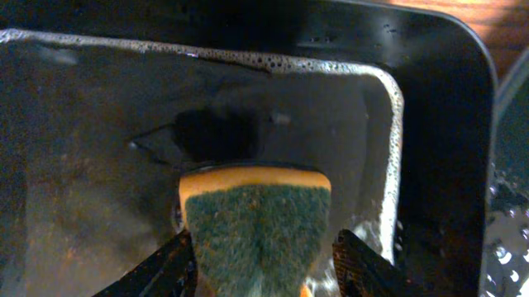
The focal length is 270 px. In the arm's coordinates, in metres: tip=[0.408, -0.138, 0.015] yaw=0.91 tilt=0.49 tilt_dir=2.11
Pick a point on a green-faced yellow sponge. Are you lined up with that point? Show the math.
Green-faced yellow sponge: at (257, 223)
Spot straight below the gripper: (263, 243)
Gap right in the image ≈ -0.005 m
Gap up in the image ≈ 0.011 m
Image right, in the arm's axes = (cos(yaw), sin(yaw)) = (cos(0.91), sin(0.91)) = (0.614, 0.790)
Image up, in the arm's axes = (-sin(yaw), cos(yaw)) = (-0.790, 0.614)
Move = gap right × image right + gap up × image up = -0.005 × (0.614, 0.790) + 0.011 × (-0.790, 0.614) = (-0.012, 0.003) m
Target = tip + move = (0.408, -0.138) + (-0.012, 0.003) = (0.396, -0.135) m
Distance to move = √((-0.012)² + 0.003²) = 0.012 m
Lined up (within 0.02 m)? 0.012 < 0.02, so yes
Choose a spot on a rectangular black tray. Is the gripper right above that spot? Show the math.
Rectangular black tray: at (446, 99)
Spot straight below the gripper: (263, 243)
Gap right in the image ≈ 0.069 m
Gap up in the image ≈ 0.053 m
Image right, in the arm's axes = (cos(yaw), sin(yaw)) = (cos(0.91), sin(0.91)) = (0.614, 0.790)
Image up, in the arm's axes = (-sin(yaw), cos(yaw)) = (-0.790, 0.614)
Move = gap right × image right + gap up × image up = 0.069 × (0.614, 0.790) + 0.053 × (-0.790, 0.614) = (0.000, 0.087) m
Target = tip + move = (0.408, -0.138) + (0.000, 0.087) = (0.408, -0.051) m
Distance to move = √(0.000² + 0.087²) = 0.087 m
Lined up (within 0.02 m)? 0.087 ≥ 0.02, so no
